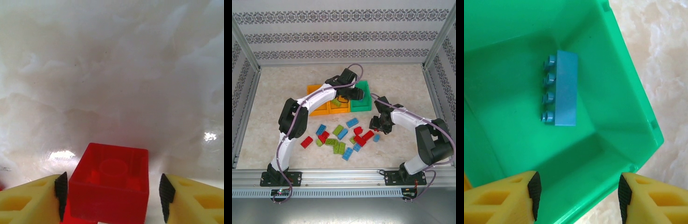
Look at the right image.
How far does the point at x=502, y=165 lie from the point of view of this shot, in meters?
Roughly 0.160m from the viewpoint.

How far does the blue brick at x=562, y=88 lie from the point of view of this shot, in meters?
Around 0.154m.

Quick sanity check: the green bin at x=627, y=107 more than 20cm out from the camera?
no

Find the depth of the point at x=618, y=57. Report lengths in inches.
5.1in from the camera.

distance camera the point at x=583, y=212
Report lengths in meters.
Looks like 0.144m.

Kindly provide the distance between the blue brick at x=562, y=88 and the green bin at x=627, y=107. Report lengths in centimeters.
Looks like 5.5cm.

